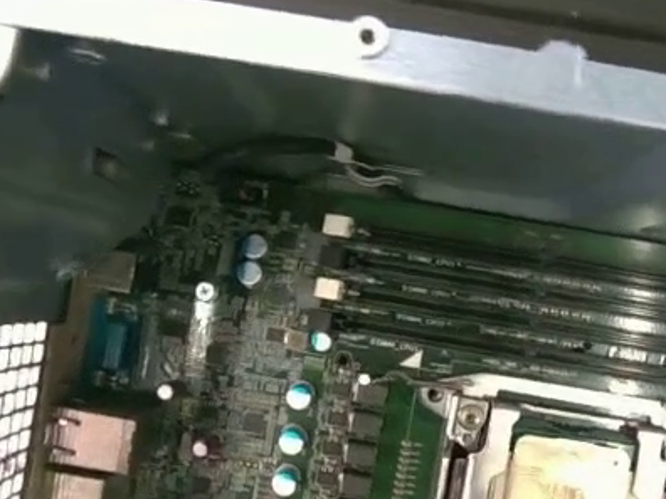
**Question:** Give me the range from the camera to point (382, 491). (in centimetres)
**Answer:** ~22.0 cm

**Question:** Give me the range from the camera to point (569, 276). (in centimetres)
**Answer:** ~22.1 cm

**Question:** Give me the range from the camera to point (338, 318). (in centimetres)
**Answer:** ~22.2 cm

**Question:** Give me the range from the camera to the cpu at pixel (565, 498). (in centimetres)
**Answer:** ~21.0 cm

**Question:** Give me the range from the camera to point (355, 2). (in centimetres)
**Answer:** ~7.9 cm

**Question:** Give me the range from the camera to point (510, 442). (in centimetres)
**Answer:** ~21.5 cm

